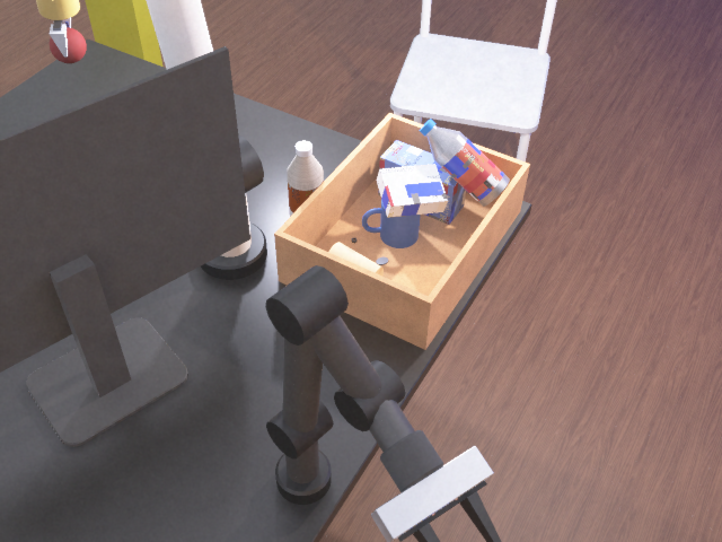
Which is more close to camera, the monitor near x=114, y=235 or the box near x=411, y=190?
monitor
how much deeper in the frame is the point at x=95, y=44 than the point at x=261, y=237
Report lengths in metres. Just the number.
0.5
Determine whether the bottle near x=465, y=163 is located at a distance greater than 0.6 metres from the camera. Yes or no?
Yes.
